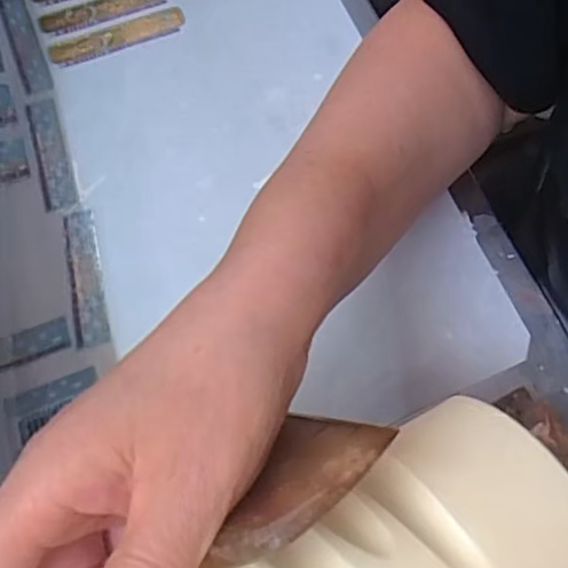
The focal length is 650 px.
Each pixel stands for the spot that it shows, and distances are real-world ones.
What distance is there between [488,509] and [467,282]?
183 mm

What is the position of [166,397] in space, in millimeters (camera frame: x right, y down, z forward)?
(-33, 32, 204)

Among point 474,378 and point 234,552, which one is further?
point 474,378

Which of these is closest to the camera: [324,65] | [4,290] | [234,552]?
[234,552]

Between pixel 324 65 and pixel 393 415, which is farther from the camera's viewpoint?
pixel 324 65

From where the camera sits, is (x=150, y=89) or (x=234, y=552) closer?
(x=234, y=552)

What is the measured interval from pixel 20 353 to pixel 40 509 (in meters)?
0.20

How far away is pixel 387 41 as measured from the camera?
0.32 m

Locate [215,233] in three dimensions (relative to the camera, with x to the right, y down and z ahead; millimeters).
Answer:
(-39, -32, 393)

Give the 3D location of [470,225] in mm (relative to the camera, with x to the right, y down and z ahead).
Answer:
(114, -36, 389)

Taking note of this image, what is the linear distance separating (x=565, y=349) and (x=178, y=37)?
326mm

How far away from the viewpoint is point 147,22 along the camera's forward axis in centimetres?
45.5

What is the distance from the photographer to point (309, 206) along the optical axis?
240 mm

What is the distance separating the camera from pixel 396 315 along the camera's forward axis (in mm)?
373

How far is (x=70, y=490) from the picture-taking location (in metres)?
0.20

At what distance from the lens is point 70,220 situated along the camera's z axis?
0.41 m

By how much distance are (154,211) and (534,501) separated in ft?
0.90

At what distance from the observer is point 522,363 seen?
0.36 meters

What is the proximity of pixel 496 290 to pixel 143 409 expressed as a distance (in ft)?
0.79

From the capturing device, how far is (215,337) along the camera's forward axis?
0.21m

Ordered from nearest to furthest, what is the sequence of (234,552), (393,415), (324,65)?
(234,552)
(393,415)
(324,65)

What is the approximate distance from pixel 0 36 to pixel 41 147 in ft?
0.30

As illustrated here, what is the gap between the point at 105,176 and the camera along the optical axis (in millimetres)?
411
